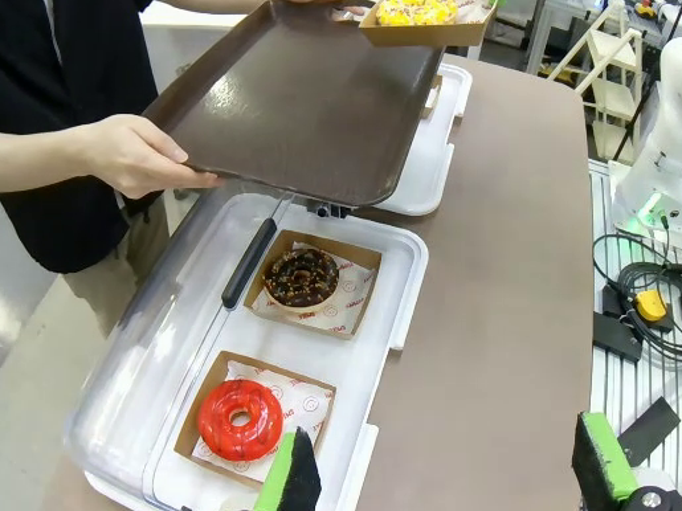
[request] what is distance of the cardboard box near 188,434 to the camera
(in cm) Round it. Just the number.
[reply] 47
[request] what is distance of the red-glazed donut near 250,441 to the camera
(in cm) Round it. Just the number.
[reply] 46
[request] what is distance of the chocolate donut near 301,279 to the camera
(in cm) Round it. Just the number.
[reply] 59
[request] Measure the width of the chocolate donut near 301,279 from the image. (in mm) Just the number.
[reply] 93
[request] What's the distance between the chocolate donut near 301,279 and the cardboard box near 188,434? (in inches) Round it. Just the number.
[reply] 9
